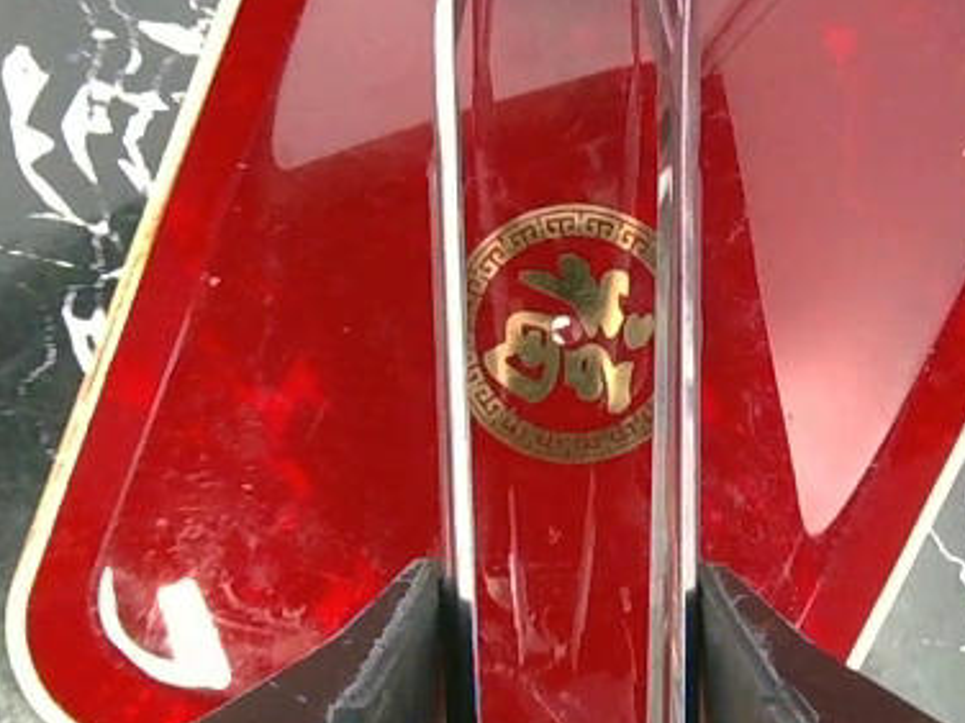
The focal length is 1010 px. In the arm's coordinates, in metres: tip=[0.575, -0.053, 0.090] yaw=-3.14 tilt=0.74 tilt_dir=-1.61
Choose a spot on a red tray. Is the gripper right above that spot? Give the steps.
Red tray: pixel (925, 91)
Where the gripper would land: (559, 499)
Offset right in the picture ~ 0.078 m
Offset up in the picture ~ 0.087 m
Picture right, in the arm's axes = (cos(yaw), sin(yaw)) = (cos(-3.14), sin(-3.14)) = (-1.000, -0.002)
Picture up, in the arm's axes = (-sin(yaw), cos(yaw)) = (0.002, -1.000)
Move = offset right * picture right + offset up * picture up = 0.078 * (-1.000, -0.002) + 0.087 * (0.002, -1.000) = (-0.078, -0.087) m
Target = tip + move = (0.575, -0.053) + (-0.078, -0.087) = (0.497, -0.140) m
Length of the move = sqrt((-0.078)**2 + (-0.087)**2) = 0.117 m
Lined up (within 0.02 m)? 0.117 >= 0.02, so no
